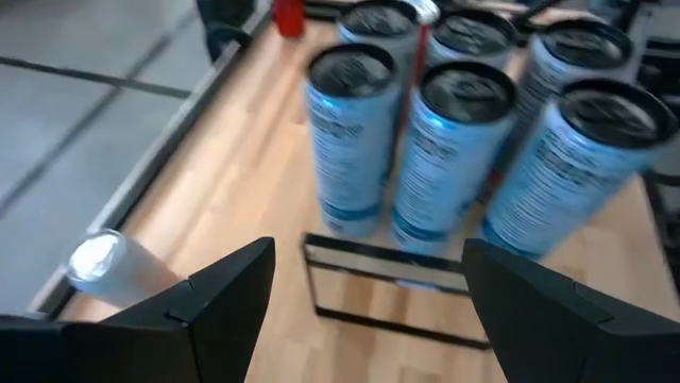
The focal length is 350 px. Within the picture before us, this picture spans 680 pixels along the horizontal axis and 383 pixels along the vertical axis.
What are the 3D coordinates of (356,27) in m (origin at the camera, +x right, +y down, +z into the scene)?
(0.009, -0.109, 0.224)

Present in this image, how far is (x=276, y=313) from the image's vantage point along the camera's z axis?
0.41m

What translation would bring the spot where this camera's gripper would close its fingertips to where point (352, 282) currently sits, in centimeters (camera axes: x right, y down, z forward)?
(0.3, 9.2, 32.5)

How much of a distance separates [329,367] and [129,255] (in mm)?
240

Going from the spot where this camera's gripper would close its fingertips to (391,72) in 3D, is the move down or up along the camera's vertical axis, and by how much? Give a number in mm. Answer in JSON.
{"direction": "up", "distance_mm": 88}

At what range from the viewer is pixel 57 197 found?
62.66 inches

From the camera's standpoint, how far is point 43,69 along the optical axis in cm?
216.8

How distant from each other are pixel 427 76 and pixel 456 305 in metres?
0.31

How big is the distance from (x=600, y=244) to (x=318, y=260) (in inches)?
16.11

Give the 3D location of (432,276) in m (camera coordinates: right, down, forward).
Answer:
(0.071, 0.064, 0.269)

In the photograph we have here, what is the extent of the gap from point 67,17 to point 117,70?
88.1 cm

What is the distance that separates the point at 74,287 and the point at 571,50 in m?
0.56

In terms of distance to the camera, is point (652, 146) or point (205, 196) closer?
point (652, 146)

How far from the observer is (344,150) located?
0.692ft

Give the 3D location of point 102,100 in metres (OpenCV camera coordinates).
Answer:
(-1.402, -0.549, 1.991)

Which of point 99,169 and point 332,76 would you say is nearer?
point 332,76

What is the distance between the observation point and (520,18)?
0.69 meters

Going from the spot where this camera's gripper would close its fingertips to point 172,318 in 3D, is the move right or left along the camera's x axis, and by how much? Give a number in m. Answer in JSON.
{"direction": "left", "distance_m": 0.039}

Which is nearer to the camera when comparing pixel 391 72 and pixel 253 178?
pixel 391 72

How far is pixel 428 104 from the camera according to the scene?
0.595 ft

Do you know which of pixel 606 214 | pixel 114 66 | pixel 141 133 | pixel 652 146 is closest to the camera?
pixel 652 146

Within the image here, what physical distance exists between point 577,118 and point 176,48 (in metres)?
2.63

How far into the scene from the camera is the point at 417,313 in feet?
1.35

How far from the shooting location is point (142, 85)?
6.775 ft

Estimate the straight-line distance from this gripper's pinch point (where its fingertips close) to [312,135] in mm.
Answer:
127

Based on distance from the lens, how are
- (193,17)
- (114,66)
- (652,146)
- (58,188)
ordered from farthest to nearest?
(193,17) → (114,66) → (58,188) → (652,146)

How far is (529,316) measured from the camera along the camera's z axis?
7.5cm
